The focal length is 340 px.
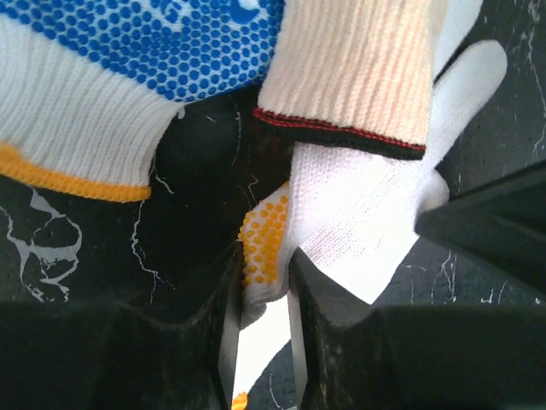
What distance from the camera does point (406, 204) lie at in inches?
6.64

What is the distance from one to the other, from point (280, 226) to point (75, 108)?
3.43 inches

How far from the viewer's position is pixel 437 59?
151 mm

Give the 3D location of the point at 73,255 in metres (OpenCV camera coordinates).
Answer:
(-0.081, 0.020, 0.140)

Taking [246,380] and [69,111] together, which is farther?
[246,380]

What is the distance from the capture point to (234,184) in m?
0.151

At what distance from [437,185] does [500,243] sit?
1.61 inches

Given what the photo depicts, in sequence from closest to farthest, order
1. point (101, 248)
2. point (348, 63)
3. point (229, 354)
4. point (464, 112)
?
point (229, 354)
point (348, 63)
point (101, 248)
point (464, 112)

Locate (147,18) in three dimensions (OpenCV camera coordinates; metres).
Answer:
(-0.042, -0.067, 0.117)

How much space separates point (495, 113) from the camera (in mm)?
180

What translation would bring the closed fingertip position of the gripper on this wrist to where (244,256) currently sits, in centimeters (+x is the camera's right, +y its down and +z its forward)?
(-0.8, 0.1, -1.5)

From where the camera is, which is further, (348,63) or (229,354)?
(348,63)

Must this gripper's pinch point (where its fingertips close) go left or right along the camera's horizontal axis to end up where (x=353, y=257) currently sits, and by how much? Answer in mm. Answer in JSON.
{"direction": "right", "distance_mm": 43}

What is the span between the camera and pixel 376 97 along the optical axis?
4.31 inches

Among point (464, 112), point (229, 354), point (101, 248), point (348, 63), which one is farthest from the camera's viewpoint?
point (464, 112)

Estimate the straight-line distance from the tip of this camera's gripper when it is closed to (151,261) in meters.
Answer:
0.051

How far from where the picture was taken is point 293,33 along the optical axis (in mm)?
116

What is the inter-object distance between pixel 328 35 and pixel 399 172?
0.078m

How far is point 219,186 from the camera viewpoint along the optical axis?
0.489ft

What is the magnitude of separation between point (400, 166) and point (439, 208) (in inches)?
1.21

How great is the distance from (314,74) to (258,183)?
57mm

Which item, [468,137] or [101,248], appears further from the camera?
[468,137]

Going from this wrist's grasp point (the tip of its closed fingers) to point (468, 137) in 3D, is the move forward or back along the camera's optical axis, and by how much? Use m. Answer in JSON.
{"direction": "forward", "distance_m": 0.031}

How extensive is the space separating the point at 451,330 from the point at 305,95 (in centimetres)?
9.5

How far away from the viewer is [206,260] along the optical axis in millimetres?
157

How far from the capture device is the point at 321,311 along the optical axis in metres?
0.072

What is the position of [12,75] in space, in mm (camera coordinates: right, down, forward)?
(-85, -44, 110)
